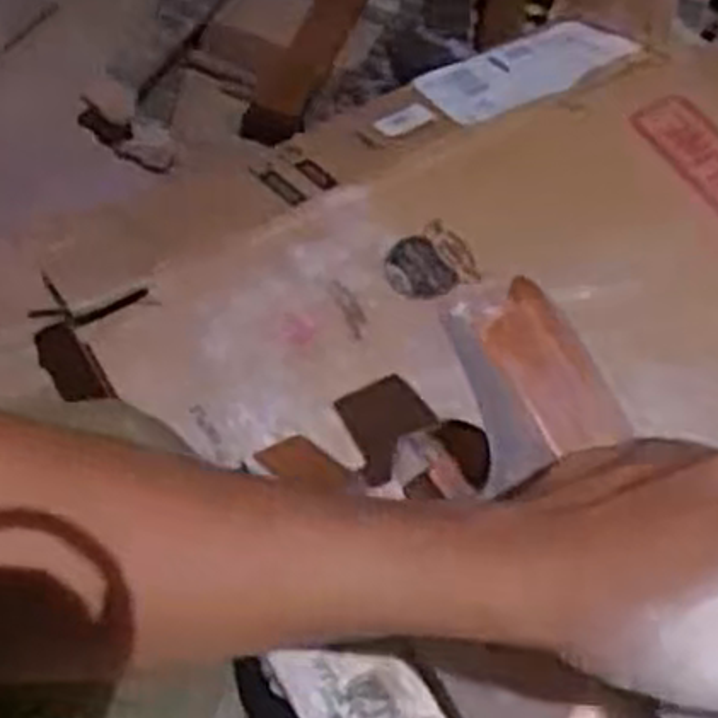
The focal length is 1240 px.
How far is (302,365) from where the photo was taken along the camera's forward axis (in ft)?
2.609

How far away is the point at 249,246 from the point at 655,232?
0.900 ft

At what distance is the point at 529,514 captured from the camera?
44.3 centimetres

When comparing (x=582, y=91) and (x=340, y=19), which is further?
(x=340, y=19)

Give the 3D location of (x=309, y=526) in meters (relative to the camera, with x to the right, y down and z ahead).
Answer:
(-0.017, 0.056, 0.417)

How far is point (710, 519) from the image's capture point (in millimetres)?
422

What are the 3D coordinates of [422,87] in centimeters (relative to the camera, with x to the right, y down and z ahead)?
(4.8, -20.7, 95.1)

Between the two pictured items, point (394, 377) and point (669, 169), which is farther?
point (669, 169)

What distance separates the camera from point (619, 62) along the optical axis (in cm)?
91.1

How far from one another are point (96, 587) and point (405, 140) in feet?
1.920

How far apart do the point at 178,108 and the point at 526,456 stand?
971mm

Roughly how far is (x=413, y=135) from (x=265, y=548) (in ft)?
1.815

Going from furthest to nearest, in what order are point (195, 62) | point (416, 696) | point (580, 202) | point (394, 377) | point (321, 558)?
1. point (195, 62)
2. point (580, 202)
3. point (394, 377)
4. point (416, 696)
5. point (321, 558)

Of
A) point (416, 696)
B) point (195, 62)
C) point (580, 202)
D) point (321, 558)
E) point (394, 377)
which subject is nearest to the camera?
point (321, 558)

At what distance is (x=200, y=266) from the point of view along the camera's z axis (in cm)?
83.3

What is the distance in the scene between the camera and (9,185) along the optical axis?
137.7 centimetres

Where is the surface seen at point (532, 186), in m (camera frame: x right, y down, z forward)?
(0.120, -0.120, 0.872)

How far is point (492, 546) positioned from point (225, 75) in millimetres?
1064

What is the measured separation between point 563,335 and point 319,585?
6.72 inches

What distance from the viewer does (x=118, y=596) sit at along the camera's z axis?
15.24 inches

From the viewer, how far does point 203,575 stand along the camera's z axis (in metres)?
0.401

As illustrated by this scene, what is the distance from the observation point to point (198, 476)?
16.25 inches

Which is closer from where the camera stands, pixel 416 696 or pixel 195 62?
pixel 416 696
